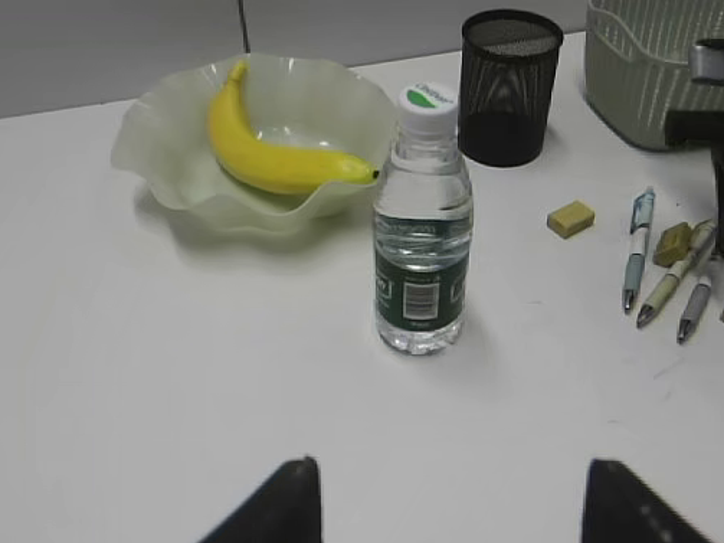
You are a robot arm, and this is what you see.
Query: If a spotlight sweeping sideways lit the bottle cap at <426, 104> first and then the tan eraser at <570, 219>, which way was it moving, right or left?
Result: Right.
Query: Is the list [the bottle cap at <426, 104>, the tan eraser] already sorted by image x from smallest to largest, with x growing rightward?
Result: Yes.
Query: Using a camera frame where z increases straight out from the lens, is the z value of the tan eraser larger than that of the bottle cap at <426, 104>?
Result: Yes.
Query: Which would a lidar pulse from the camera bounce back from sooner: the tan eraser or the bottle cap at <426, 104>?
Result: The bottle cap.
Query: Scanning this photo from top to bottom, which do you reach first, the tan eraser or the bottle cap at <426, 104>?
Result: The bottle cap.
Query: Cropping slivers off the image's upper edge, which object is lost sooner, the bottle cap at <426, 104> or the tan eraser?
Result: The bottle cap.
